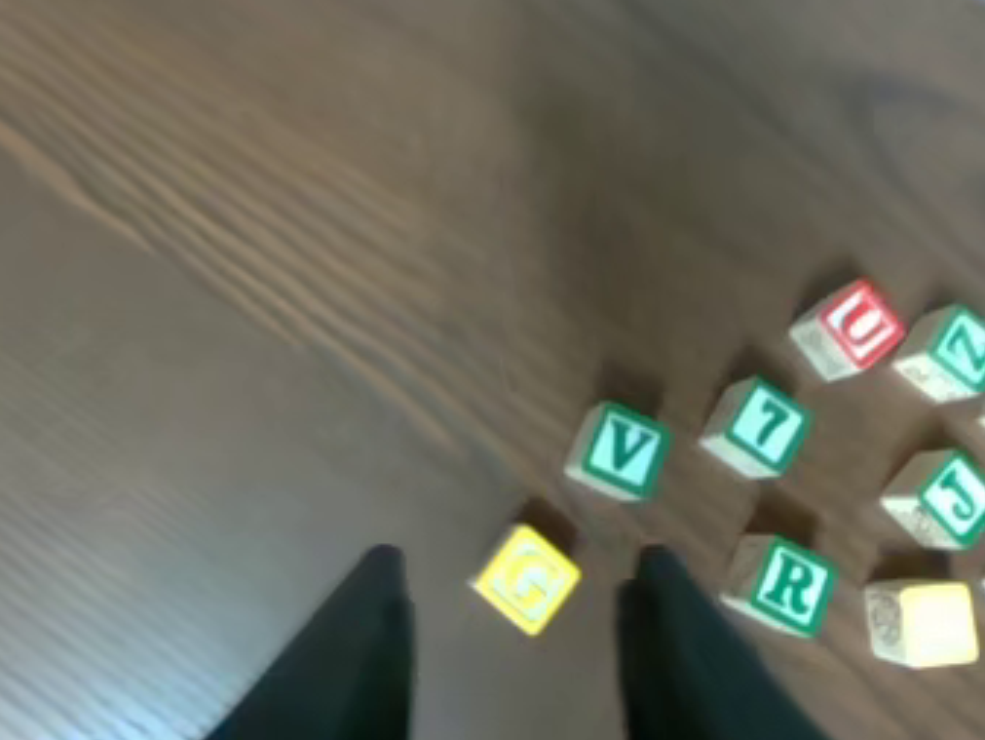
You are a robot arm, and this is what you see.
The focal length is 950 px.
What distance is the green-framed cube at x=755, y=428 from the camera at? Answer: 15.1 inches
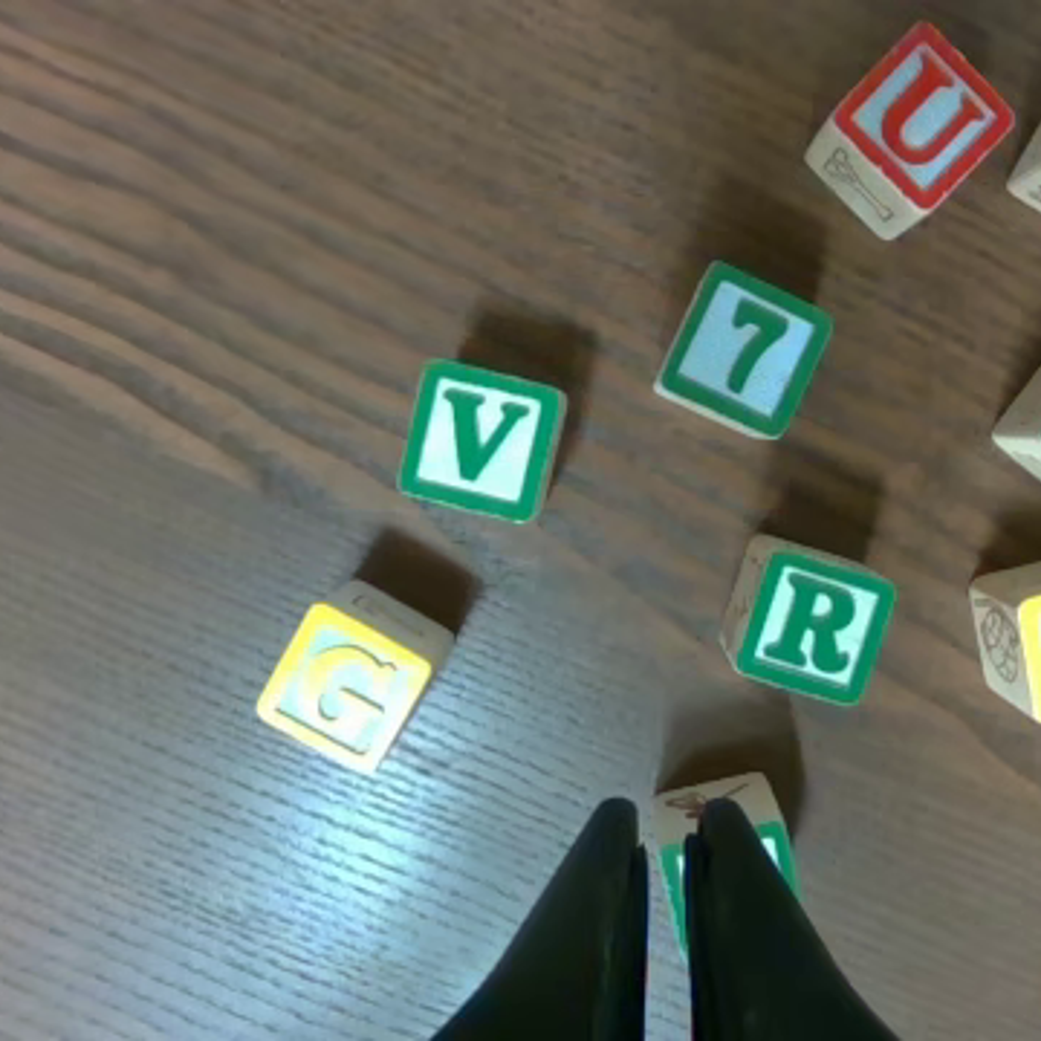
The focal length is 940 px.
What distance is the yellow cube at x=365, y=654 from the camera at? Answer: 8.1 inches
